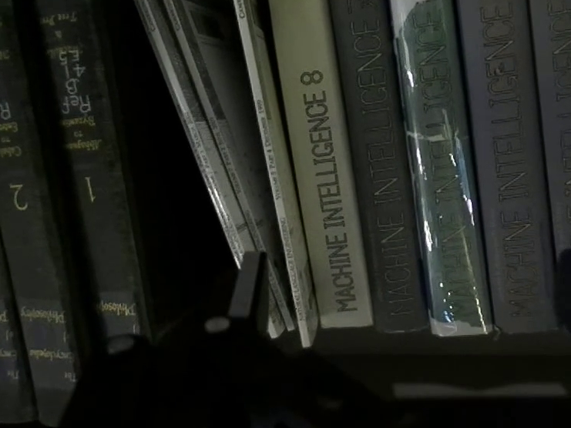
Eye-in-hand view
The depth of the ragged-edged jacket seen at <438, 152> is 349 millimeters.
The ragged-edged jacket seen at <438, 152> and the spot at <563, 232> are 101 millimeters apart.
Measured in 3D, the distance from the spot at <45, 365> to the spot at <340, 259> is 212 millimeters.
The 3D distance between the spot at <396, 78> and the spot at <250, 127> comes to 111 millimeters.
The distance between the lens and the spot at <84, 211> is 342 millimeters.
From the lens, the spot at <396, 78> is about 348 millimeters away.
Relative to the camera, the spot at <563, 232> sits at a depth of 347 millimeters.
